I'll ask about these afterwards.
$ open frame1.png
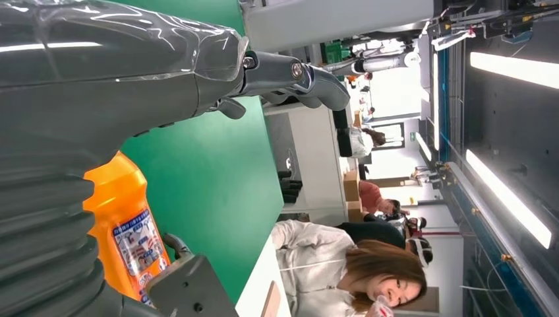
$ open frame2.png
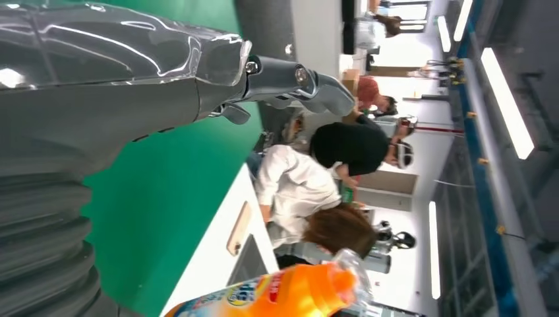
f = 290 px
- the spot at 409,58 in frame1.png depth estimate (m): 1.38
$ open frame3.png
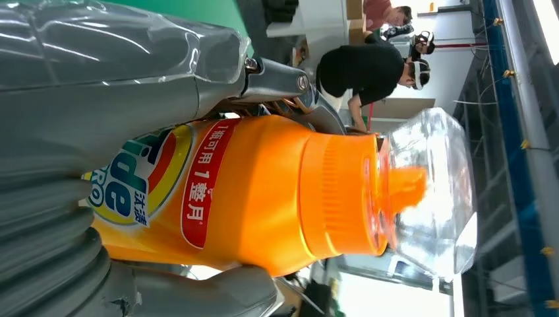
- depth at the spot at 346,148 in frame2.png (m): 1.95
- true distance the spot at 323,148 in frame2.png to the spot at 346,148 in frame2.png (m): 0.17
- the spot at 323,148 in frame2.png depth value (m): 2.03
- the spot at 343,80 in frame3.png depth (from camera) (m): 1.87
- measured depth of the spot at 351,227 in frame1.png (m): 1.95
